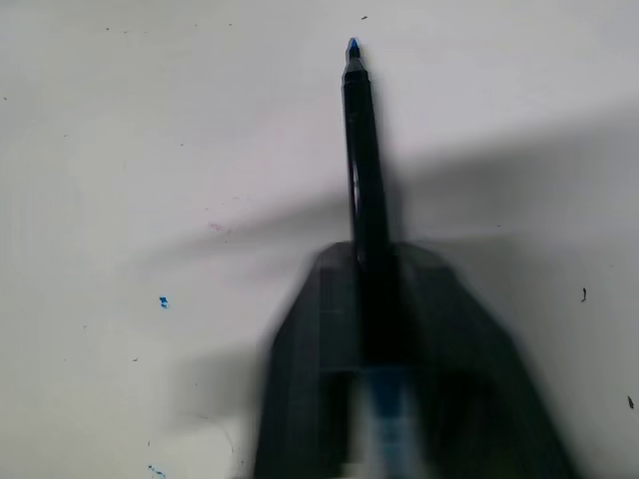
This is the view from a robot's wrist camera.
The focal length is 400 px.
1. What is the depth value of point (375, 237)?
Close to 3.6 inches.
2. Tell me the distance from the viewpoint to point (364, 168).
I'd say 4.0 inches.
3. Point (394, 235) is how far from the camera?
Around 3.9 inches.
4. Depth of point (461, 191) from the viewer?
That's 4.1 inches.
5. What depth does the camera see point (255, 201) at?
4.5 inches, roughly.
6. I'd like the distance from the camera to point (515, 256).
About 3.9 inches from the camera.
7. Point (515, 239) is how far from the camera?
3.9 inches, roughly.
8. Kindly provide the distance between point (255, 201) and point (394, 235).
Estimated: 1.6 inches.
